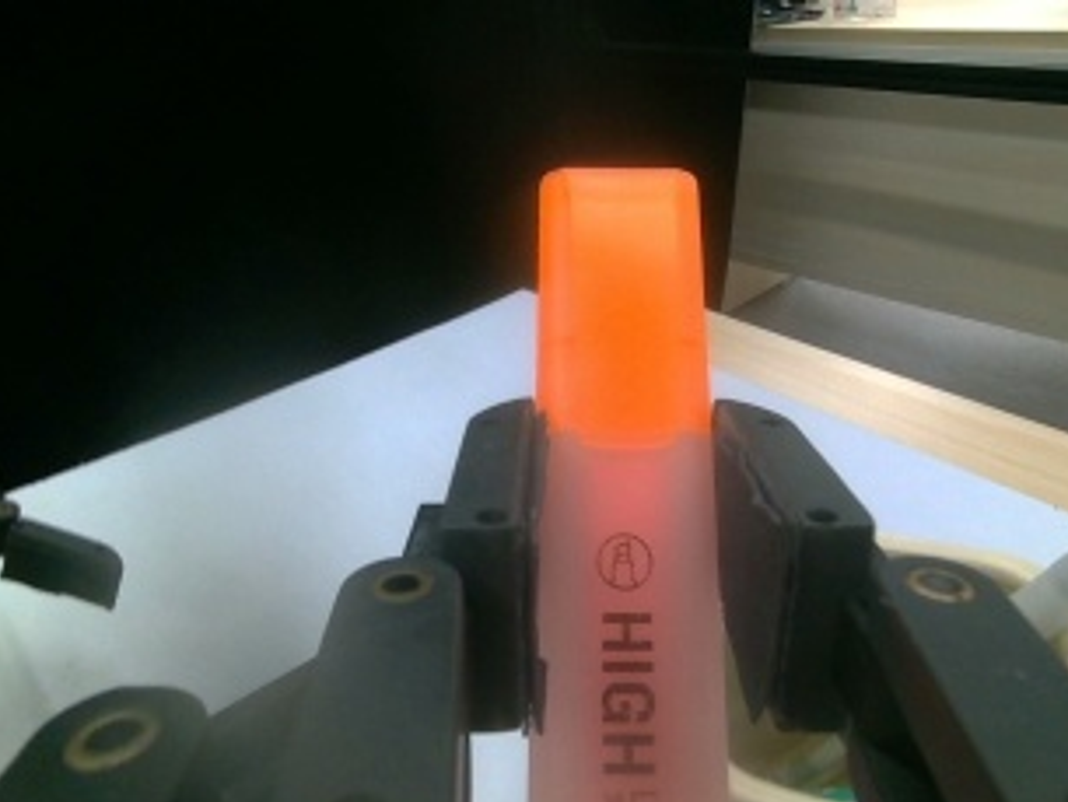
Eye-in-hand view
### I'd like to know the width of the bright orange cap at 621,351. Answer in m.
0.019 meters.

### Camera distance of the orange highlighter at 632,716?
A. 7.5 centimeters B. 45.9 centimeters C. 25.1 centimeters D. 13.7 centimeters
A

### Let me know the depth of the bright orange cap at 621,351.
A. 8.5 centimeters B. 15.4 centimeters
A

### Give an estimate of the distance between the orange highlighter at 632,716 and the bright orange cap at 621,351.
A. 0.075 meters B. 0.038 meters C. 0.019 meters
B

